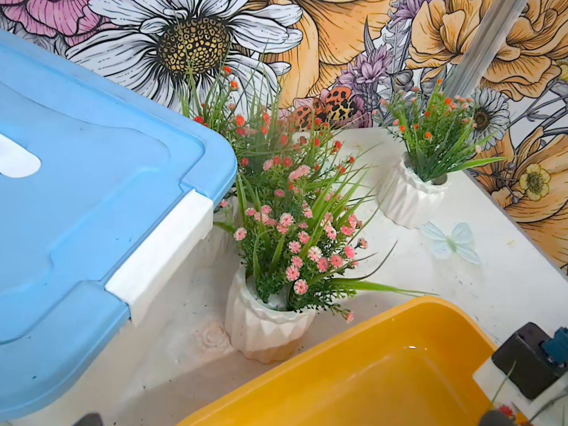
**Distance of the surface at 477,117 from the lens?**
Looking through the camera, the surface at 477,117 is about 802 mm away.

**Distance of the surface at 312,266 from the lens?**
Looking through the camera, the surface at 312,266 is about 300 mm away.

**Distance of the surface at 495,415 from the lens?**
Looking through the camera, the surface at 495,415 is about 90 mm away.

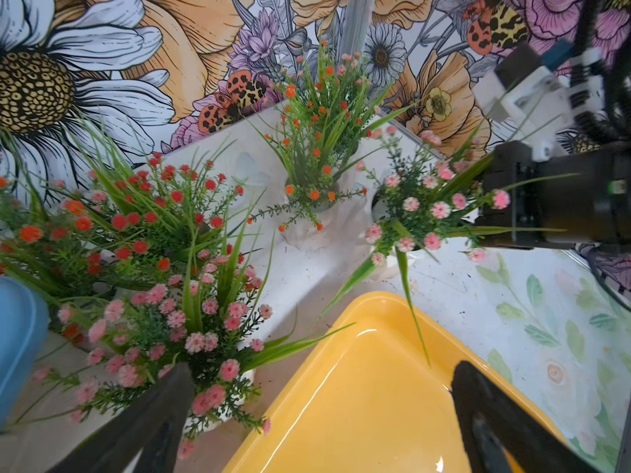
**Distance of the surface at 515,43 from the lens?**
Looking through the camera, the surface at 515,43 is about 407 mm away.

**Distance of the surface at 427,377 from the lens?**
Looking through the camera, the surface at 427,377 is about 322 mm away.

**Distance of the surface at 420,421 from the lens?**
Looking through the camera, the surface at 420,421 is about 301 mm away.

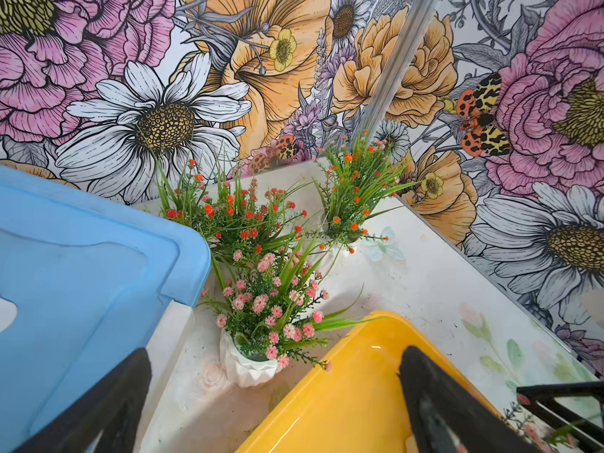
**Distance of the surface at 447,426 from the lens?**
Looking through the camera, the surface at 447,426 is about 86 mm away.

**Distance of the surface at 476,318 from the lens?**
Looking through the camera, the surface at 476,318 is about 528 mm away.

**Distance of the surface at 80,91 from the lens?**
Looking through the camera, the surface at 80,91 is about 322 mm away.

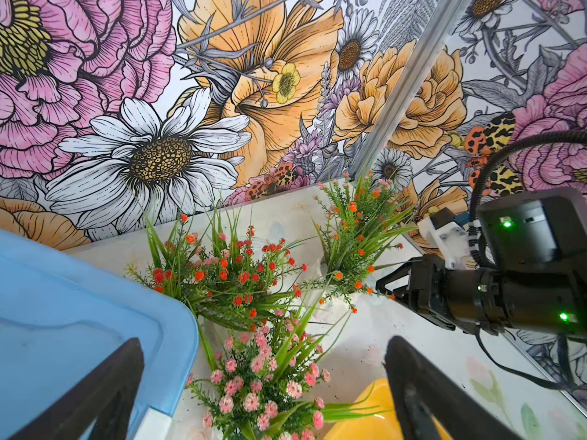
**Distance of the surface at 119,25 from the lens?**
Looking through the camera, the surface at 119,25 is about 259 mm away.

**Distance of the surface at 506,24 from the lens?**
Looking through the camera, the surface at 506,24 is about 486 mm away.

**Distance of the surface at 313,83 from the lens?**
Looking through the camera, the surface at 313,83 is about 480 mm away.

